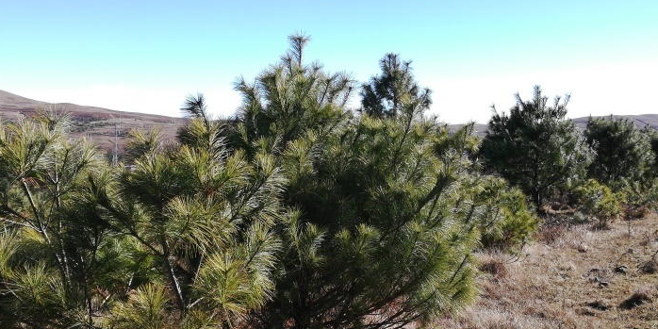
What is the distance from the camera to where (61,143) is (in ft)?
7.33

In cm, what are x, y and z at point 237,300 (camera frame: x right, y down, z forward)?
(-52, 77, 224)

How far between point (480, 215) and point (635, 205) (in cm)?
1346

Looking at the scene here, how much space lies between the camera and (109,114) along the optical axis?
183ft

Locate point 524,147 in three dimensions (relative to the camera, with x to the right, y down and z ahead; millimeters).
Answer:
(5774, -497, 11992)

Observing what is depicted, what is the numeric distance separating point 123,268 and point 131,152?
763mm

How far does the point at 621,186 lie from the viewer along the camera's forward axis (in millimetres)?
15404

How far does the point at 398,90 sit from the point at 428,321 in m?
7.97

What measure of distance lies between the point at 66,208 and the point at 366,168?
94.8 inches

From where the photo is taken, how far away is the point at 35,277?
192 cm

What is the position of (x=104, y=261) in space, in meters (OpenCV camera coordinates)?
(-1.43, 0.62, 2.50)

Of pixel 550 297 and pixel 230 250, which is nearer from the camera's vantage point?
pixel 230 250

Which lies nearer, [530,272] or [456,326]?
[456,326]

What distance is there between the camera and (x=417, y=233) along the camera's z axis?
11.2 ft

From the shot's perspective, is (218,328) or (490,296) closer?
(218,328)

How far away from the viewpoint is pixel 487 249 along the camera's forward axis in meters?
9.62

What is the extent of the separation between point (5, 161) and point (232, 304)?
1.35 m

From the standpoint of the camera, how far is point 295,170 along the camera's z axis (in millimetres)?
3443

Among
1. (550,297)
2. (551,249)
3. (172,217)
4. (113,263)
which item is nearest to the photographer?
(172,217)

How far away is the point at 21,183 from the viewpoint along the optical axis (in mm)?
2235

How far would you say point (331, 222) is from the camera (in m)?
3.64

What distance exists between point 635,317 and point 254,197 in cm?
627

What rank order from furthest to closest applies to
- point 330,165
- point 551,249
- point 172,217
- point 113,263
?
point 551,249, point 330,165, point 113,263, point 172,217
